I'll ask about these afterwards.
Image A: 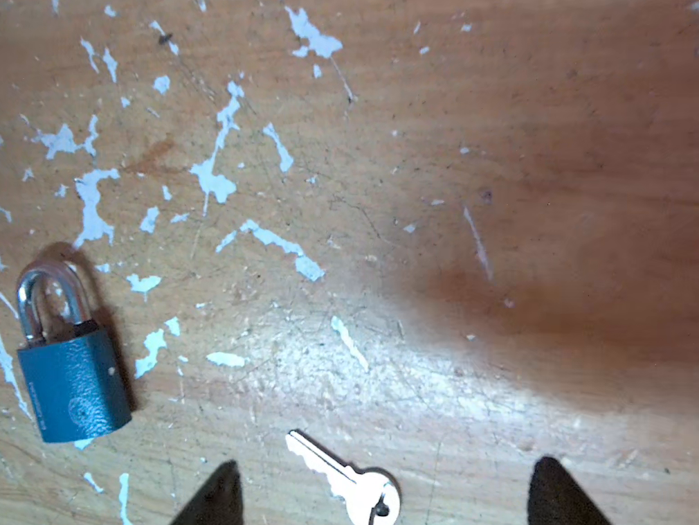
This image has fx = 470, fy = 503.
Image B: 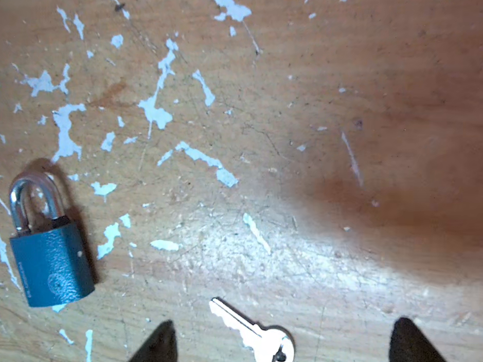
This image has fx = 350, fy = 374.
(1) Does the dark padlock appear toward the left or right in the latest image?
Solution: left
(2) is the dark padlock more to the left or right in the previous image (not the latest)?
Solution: left
